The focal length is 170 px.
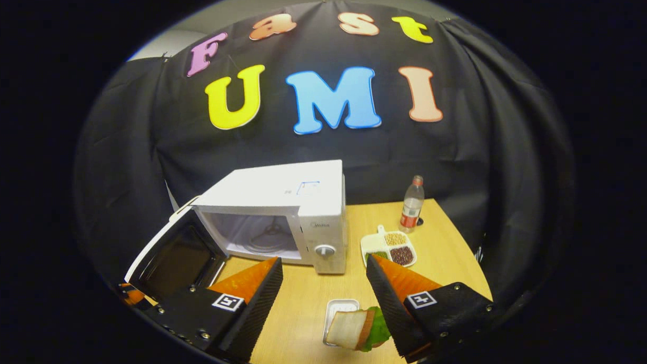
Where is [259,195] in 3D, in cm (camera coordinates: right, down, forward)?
(-15.4, 3.7, 38.8)

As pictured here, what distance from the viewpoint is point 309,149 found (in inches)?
26.59

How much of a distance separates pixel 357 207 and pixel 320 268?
15.39 inches

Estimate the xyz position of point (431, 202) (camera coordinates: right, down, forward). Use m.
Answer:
(0.500, 0.103, 0.659)

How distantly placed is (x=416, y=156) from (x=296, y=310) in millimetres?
756

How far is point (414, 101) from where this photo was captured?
0.558m

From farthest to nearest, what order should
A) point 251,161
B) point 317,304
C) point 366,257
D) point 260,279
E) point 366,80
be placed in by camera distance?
1. point 251,161
2. point 366,80
3. point 366,257
4. point 317,304
5. point 260,279

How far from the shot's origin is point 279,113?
61.6 centimetres

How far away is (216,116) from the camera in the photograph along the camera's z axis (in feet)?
1.956

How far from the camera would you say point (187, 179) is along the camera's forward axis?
26.55 inches

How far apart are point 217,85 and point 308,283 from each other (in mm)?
940

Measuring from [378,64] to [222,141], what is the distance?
0.775m

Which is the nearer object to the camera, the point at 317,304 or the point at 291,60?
the point at 317,304

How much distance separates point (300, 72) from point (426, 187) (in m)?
0.788

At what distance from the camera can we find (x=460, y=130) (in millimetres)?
549

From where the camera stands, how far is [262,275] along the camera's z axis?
0.101m

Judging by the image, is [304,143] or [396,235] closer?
[396,235]

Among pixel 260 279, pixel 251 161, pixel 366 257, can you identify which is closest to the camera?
pixel 260 279

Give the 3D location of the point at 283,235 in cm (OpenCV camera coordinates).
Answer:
(-13.0, 19.6, 51.5)

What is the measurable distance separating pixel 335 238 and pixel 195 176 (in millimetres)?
807

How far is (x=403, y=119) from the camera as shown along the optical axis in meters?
0.594

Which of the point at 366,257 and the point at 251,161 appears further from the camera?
the point at 251,161

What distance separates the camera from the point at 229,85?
0.541m
